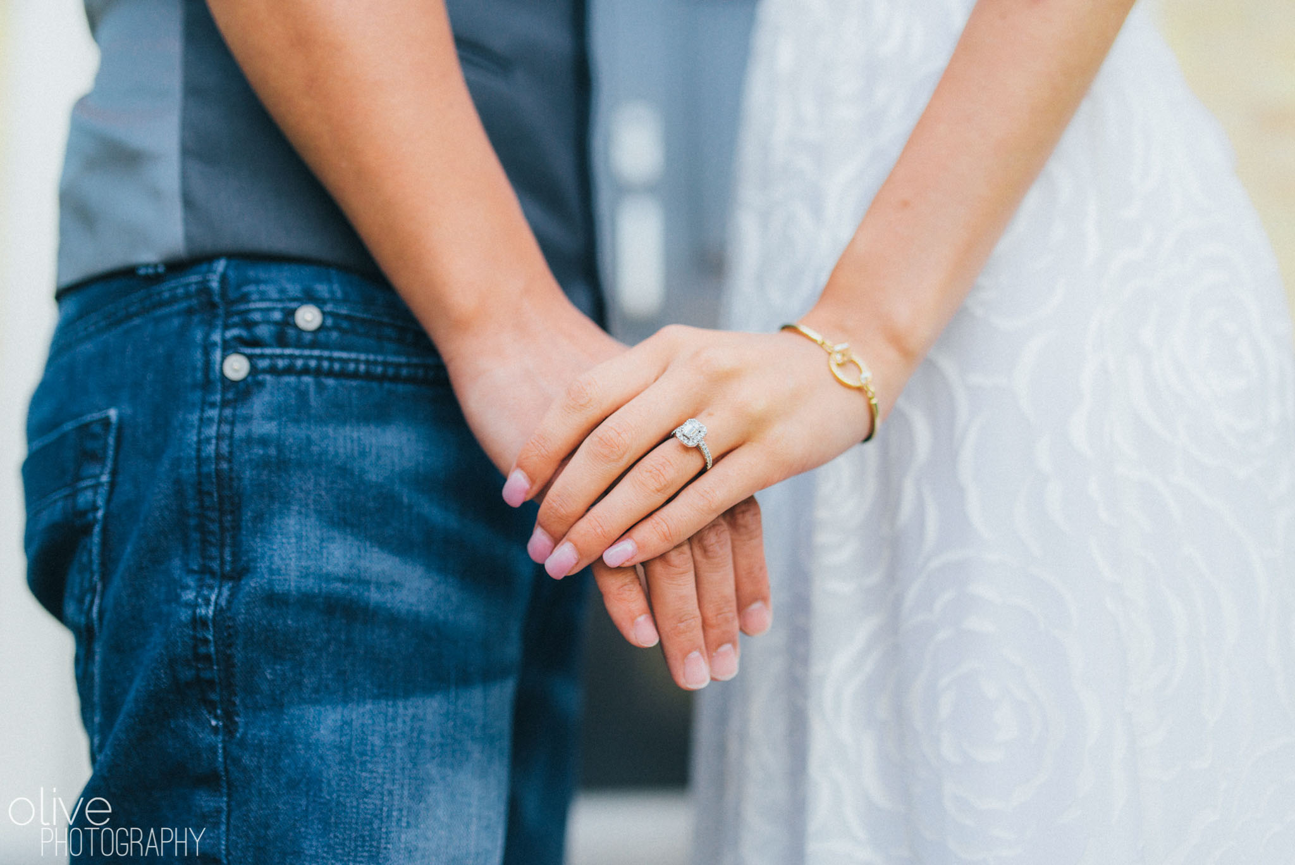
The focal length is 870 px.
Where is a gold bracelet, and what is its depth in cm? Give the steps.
Location: (842, 360)
Edge pixels: (803, 324), (881, 422)
Size in pixels = sqrt((881 - 803)**2 + (422 - 324)**2) = 125 px
Real size ~ 5.6 cm
Depth = focal length * real size / size in pixels = 870 * 5.6 / 125 = 39.0 cm
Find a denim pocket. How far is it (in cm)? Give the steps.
Location: (71, 533)
Edge pixels: (69, 422), (95, 748)
Size in pixels = sqrt((95 - 69)**2 + (748 - 422)**2) = 327 px
Real size ~ 14.6 cm
Depth = focal length * real size / size in pixels = 870 * 14.6 / 327 = 38.8 cm
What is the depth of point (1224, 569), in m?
0.383
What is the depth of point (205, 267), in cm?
38.0
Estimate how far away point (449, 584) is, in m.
0.405
